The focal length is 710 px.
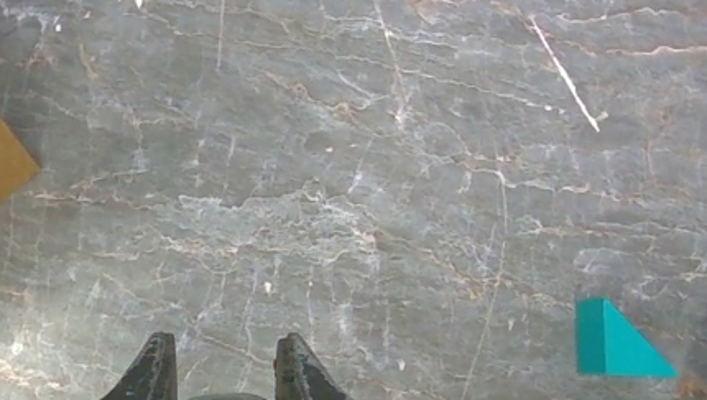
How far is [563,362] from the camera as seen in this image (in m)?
0.36

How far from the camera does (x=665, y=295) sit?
1.232 ft

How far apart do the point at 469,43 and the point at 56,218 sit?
0.23 m

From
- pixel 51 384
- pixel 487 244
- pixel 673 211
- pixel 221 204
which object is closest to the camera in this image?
pixel 51 384

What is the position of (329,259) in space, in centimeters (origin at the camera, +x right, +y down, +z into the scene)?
(-1.2, 2.9, 34.4)

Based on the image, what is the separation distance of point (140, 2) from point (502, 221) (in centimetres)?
21.0

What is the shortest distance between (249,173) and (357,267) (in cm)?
6.9

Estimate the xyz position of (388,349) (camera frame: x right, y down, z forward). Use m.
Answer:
(0.016, 0.072, 0.340)

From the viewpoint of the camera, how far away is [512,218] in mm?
368

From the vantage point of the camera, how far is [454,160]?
0.37 meters

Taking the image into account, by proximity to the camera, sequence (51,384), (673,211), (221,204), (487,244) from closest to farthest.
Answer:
(51,384) < (221,204) < (487,244) < (673,211)

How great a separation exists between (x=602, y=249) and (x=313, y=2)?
190mm

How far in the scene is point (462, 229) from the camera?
36.2 centimetres

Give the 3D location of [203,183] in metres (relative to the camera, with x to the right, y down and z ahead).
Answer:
(-0.073, -0.008, 0.340)

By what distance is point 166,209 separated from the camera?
33.3cm

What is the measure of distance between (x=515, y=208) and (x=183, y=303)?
0.559 ft

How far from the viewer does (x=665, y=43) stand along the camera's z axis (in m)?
0.41

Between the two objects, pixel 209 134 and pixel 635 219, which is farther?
pixel 635 219

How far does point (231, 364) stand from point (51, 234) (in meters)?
0.10

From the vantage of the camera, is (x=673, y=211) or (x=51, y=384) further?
(x=673, y=211)

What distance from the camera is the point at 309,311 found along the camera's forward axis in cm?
33.6

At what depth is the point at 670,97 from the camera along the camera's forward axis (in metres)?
0.40

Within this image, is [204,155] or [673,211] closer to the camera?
[204,155]
